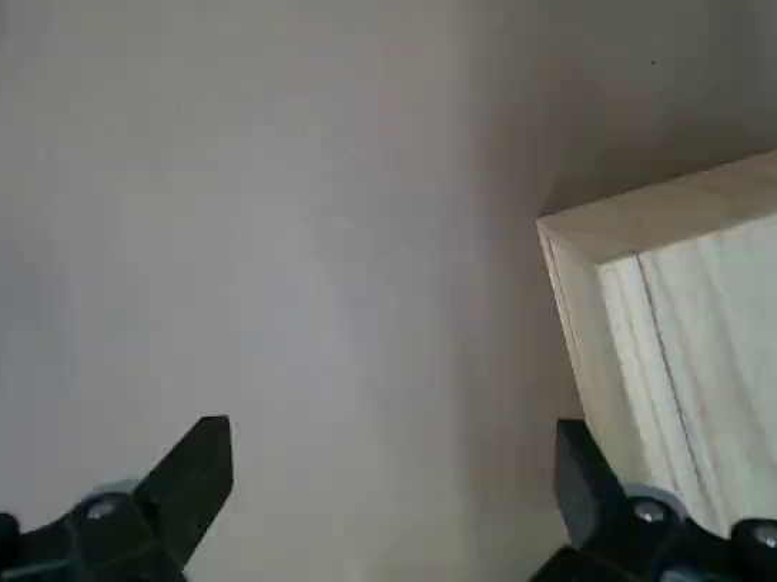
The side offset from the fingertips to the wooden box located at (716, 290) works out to 20.1 cm right.
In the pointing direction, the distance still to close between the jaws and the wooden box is 22.0 cm.
